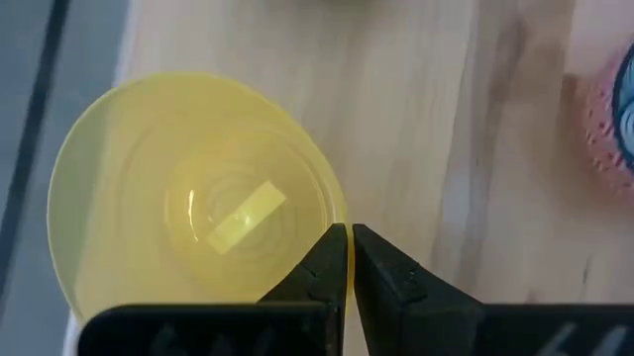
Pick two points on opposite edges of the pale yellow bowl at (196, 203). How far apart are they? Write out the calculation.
Real size ≈ 13.6 cm
Edge pixels: (49, 206), (332, 173)
Apparent size = √((332 - 49)² + (206 - 173)²) = 285 px
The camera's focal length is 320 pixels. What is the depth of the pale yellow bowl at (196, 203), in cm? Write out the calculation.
Depth = focal length · real size / apparent size = 320 · 13.6 / 285 = 15.3 cm
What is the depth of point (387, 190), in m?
0.17
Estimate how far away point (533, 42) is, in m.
0.21
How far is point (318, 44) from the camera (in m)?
0.18
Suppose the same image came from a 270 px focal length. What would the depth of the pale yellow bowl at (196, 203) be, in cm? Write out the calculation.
Depth = focal length · real size / apparent size = 270 · 13.6 / 285 = 12.9 cm
